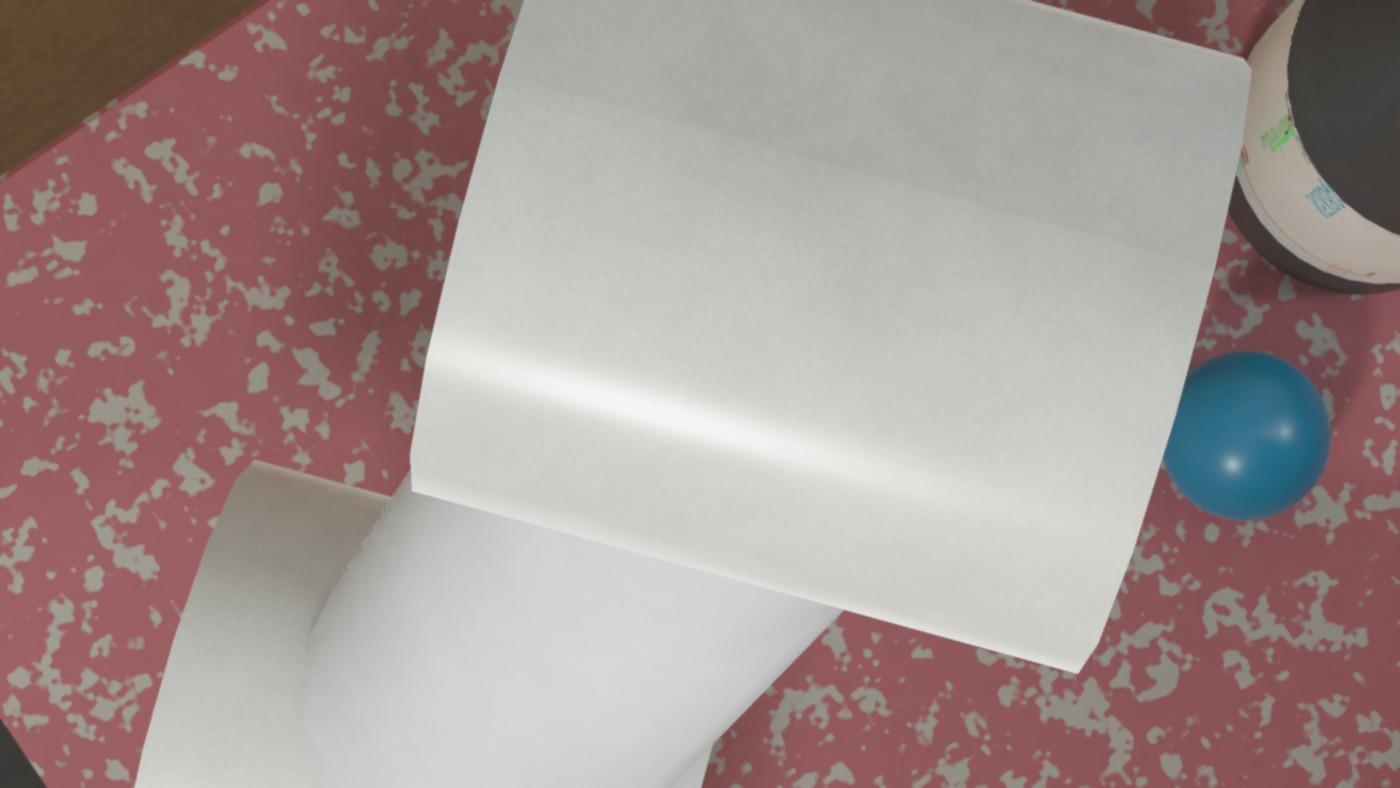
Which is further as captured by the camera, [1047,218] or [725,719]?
[725,719]

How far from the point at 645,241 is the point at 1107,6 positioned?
467mm

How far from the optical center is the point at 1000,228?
0.650m

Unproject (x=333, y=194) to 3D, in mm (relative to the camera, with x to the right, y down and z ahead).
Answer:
(-94, -51, 1097)

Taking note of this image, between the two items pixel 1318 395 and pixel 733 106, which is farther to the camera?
pixel 1318 395

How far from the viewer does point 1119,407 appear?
649 mm

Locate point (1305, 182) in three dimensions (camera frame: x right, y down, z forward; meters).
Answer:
(0.137, -0.048, 0.965)

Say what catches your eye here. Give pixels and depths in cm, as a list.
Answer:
- ball (1247, 436): 104.9 cm

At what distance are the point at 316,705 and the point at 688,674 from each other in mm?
131

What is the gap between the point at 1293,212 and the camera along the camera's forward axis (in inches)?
39.59

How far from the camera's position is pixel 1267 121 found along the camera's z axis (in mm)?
984

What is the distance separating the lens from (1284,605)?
1089 millimetres

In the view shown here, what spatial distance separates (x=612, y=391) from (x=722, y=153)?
41mm

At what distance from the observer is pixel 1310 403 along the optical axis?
1.057 metres

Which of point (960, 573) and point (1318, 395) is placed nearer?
point (960, 573)

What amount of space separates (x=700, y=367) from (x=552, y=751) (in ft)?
0.554

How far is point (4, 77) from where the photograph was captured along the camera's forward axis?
62.72 inches

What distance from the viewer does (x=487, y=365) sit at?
0.659 meters
